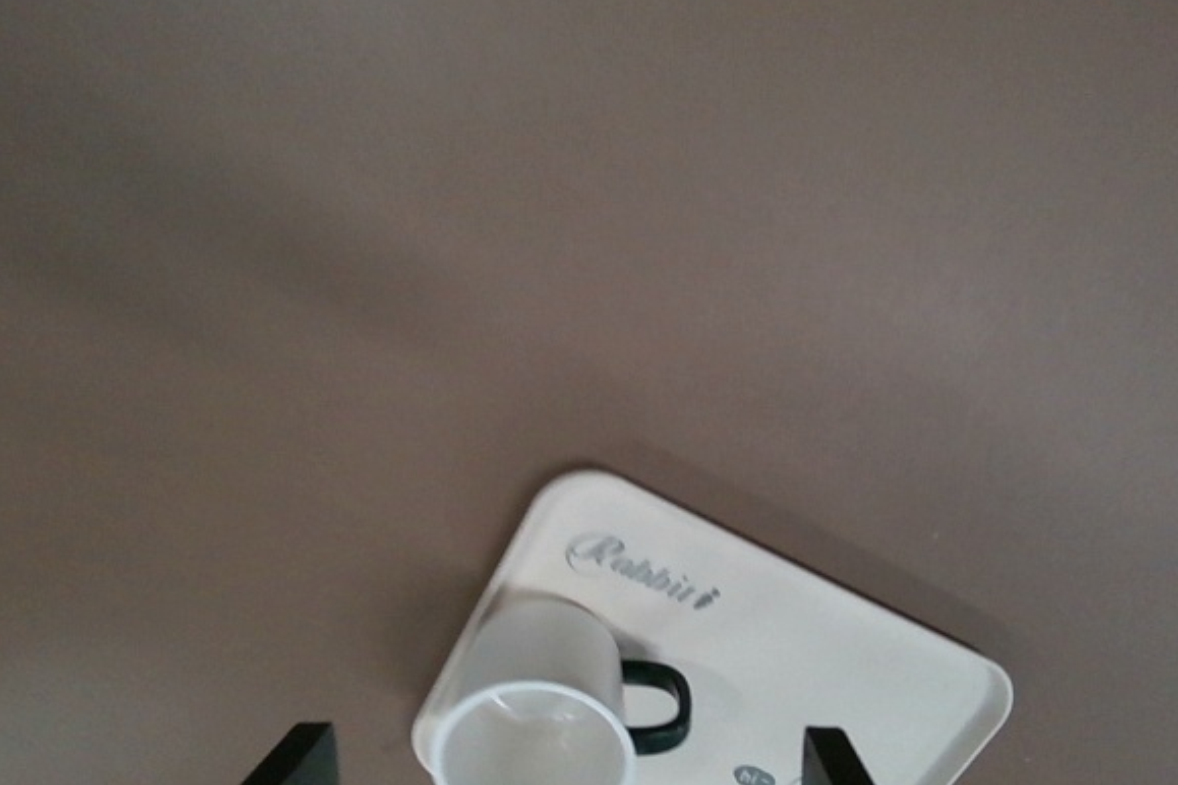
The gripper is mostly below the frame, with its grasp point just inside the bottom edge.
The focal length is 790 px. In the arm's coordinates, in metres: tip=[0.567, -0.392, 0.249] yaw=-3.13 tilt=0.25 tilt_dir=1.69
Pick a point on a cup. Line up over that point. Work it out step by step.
Cup: at (534, 745)
Going straight down, the gripper lands at: (583, 430)
Error right in the picture ≈ -0.033 m
Error up in the picture ≈ -0.169 m
Picture right, in the arm's axes = (cos(yaw), sin(yaw)) = (cos(-3.13), sin(-3.13)) = (-1.000, -0.012)
Picture up, in the arm's axes = (-sin(yaw), cos(yaw)) = (0.012, -1.000)
Move = error right × picture right + error up × picture up = -0.033 × (-1.000, -0.012) + (-0.169) × (0.012, -1.000) = (0.031, 0.169) m
Goal = tip + move = (0.567, -0.392) + (0.031, 0.169) = (0.598, -0.223) m
Distance to move = √(0.031² + 0.169²) = 0.172 m
Lined up to begin with (within 0.02 m)? 0.172 ≥ 0.02, so no
